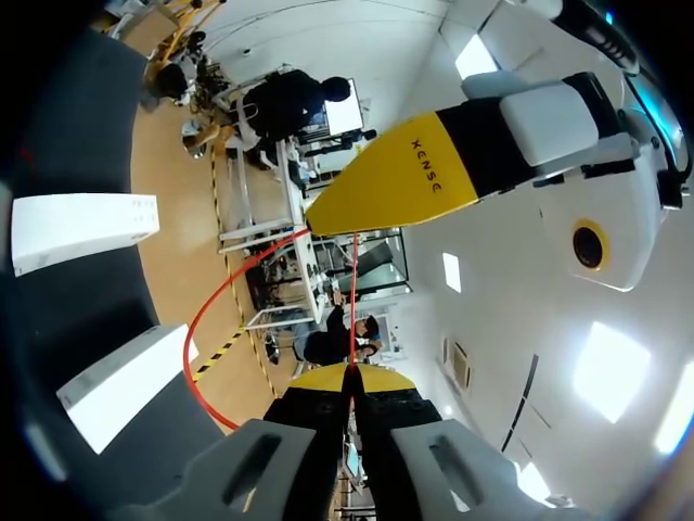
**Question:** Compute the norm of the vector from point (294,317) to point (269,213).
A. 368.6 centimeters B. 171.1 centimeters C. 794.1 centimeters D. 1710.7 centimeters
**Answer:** B.

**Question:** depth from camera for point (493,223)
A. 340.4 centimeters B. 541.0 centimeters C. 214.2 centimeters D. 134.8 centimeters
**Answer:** C.

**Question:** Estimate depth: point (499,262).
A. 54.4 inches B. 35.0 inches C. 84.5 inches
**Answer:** C.

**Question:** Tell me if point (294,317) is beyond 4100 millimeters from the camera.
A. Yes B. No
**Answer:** B.

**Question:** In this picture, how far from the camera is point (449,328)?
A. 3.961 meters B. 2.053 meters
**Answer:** A.

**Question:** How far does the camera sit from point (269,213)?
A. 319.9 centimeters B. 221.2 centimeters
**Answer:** A.

